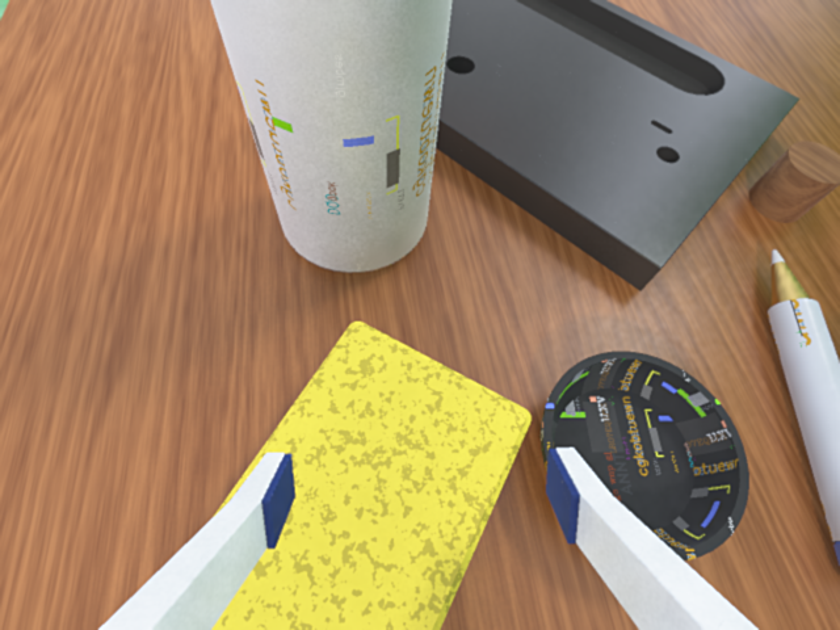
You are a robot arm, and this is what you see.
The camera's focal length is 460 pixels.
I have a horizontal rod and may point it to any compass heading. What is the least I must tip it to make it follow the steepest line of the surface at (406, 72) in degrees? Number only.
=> 90
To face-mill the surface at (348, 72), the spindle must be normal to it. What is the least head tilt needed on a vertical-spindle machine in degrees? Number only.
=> 90
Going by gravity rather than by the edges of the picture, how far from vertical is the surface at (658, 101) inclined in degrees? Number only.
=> 90
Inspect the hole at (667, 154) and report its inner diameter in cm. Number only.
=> 1.1
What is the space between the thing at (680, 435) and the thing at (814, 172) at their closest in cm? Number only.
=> 12.1
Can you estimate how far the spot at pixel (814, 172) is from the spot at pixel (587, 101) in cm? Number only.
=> 10.6
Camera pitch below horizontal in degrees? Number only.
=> 62
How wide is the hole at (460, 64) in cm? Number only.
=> 1.5
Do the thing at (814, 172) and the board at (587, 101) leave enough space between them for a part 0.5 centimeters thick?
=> yes
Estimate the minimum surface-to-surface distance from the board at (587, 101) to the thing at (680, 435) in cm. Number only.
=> 4.3
